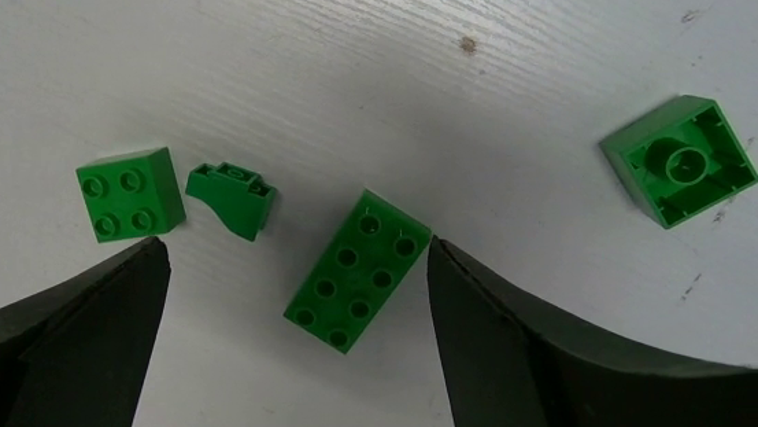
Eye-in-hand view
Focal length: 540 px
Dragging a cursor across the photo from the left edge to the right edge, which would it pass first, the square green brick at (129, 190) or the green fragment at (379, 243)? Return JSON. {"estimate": "the square green brick"}
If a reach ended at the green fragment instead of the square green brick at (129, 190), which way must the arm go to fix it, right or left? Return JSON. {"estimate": "left"}
